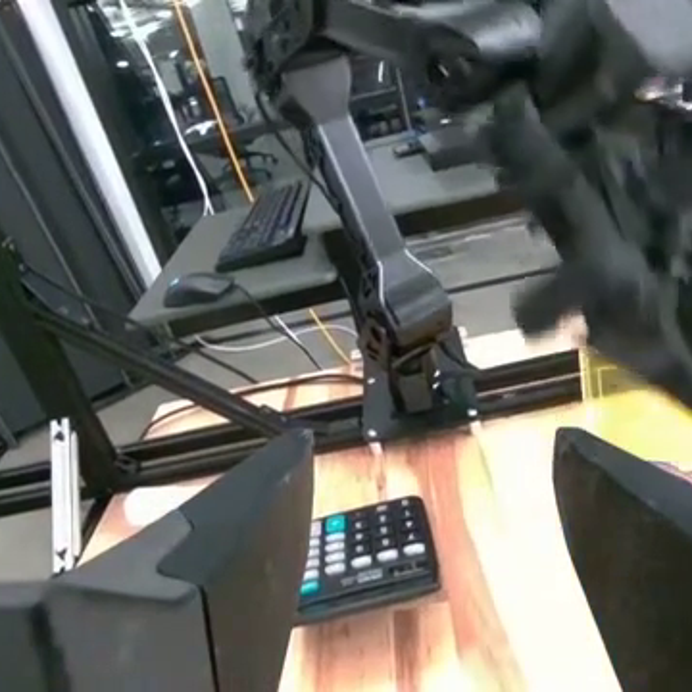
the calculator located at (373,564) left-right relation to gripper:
left
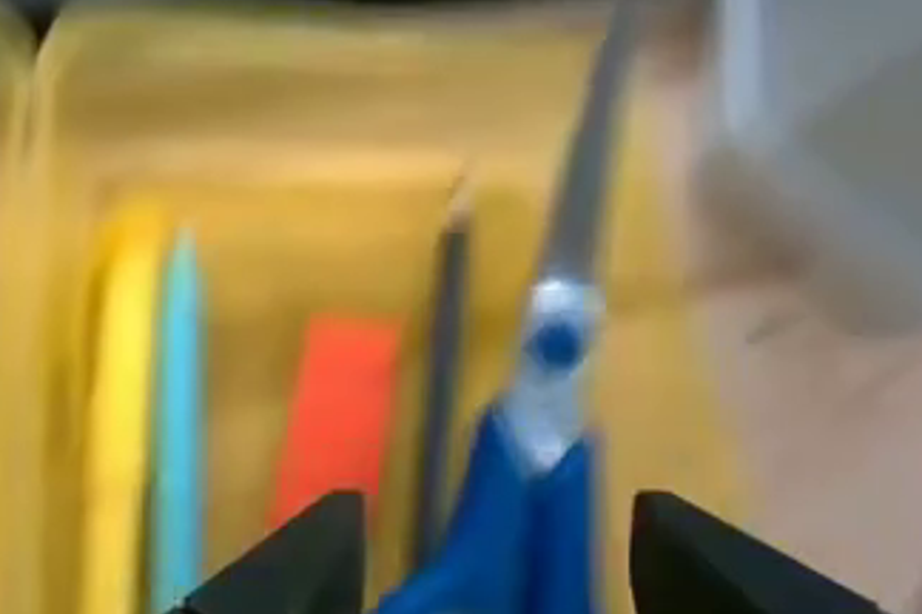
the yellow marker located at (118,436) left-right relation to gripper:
left
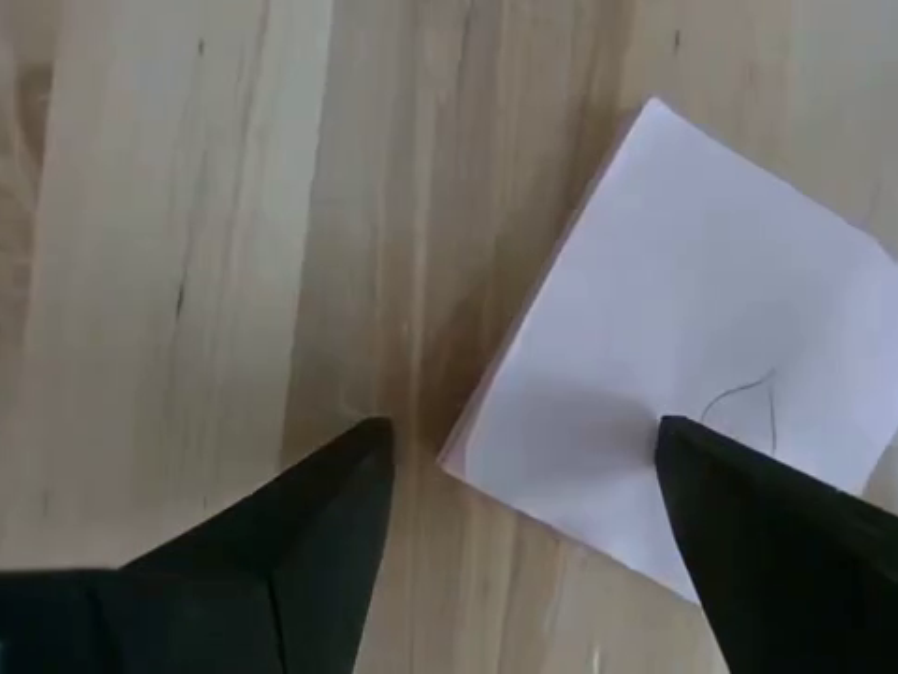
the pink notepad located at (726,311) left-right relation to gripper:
right
